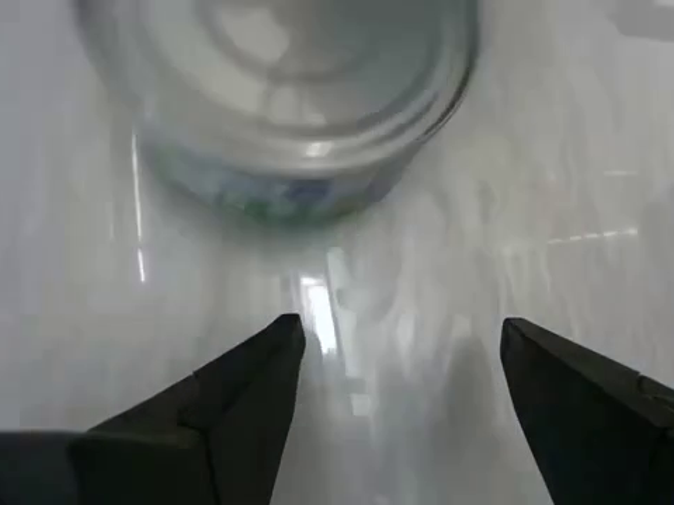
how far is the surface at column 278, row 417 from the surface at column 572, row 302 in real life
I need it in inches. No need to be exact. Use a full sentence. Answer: A string stretched from the surface at column 572, row 302 to the surface at column 278, row 417 would measure 4 inches.
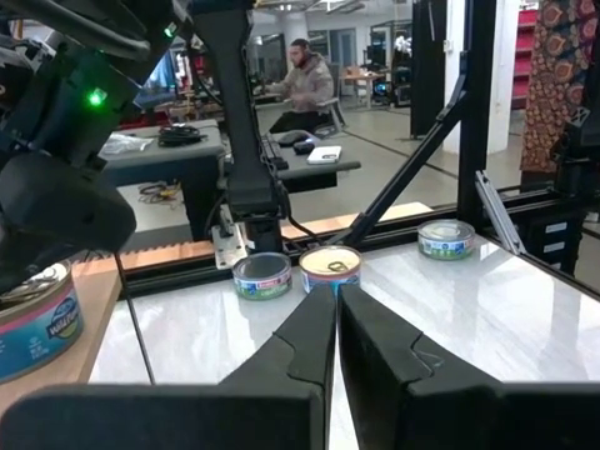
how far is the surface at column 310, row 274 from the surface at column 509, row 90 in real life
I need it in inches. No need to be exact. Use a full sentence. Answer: A string stretched from the surface at column 509, row 90 to the surface at column 310, row 274 would measure 175 inches.
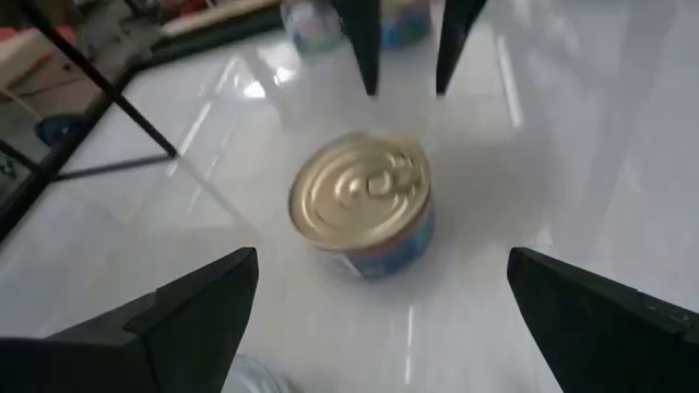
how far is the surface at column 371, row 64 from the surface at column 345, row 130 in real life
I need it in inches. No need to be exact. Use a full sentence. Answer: A string stretched from the surface at column 345, row 130 to the surface at column 371, row 64 would measure 3 inches.
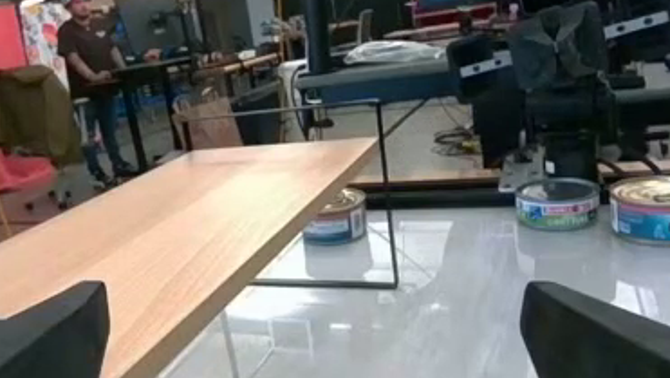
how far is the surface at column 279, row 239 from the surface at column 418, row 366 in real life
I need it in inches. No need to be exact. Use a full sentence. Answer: A string stretched from the surface at column 418, row 366 to the surface at column 279, row 239 would measure 7 inches.
